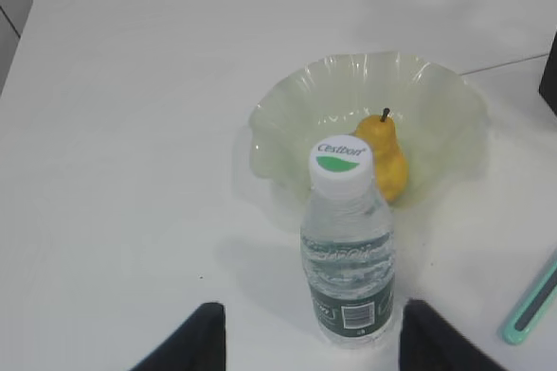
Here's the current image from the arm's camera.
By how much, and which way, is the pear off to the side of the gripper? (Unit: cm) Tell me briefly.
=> Estimate: 6.3 cm to the right.
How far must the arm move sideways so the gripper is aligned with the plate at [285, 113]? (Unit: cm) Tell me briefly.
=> Something like 2.3 cm to the left.
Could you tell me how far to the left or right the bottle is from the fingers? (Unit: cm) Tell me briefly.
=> Estimate: 2.1 cm to the right.
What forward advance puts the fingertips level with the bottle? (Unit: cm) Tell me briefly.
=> Around 13.2 cm forward.
